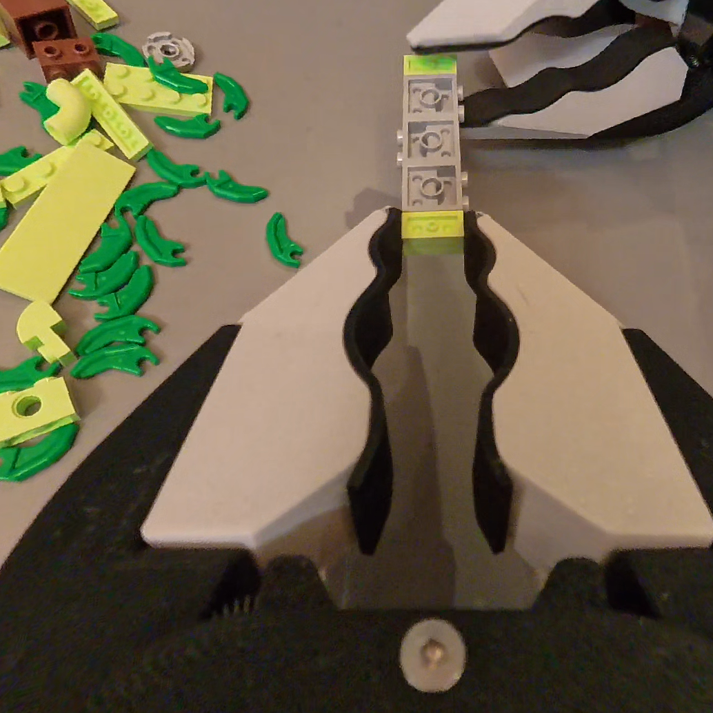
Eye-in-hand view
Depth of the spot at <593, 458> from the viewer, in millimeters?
72 millimeters.
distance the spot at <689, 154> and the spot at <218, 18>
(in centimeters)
21.2 centimeters.
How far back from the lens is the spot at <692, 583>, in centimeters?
5.9 centimeters.
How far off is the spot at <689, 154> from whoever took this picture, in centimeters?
22.9 centimeters.
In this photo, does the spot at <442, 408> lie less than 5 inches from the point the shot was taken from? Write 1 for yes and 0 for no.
0
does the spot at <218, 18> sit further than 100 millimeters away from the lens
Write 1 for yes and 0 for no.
1
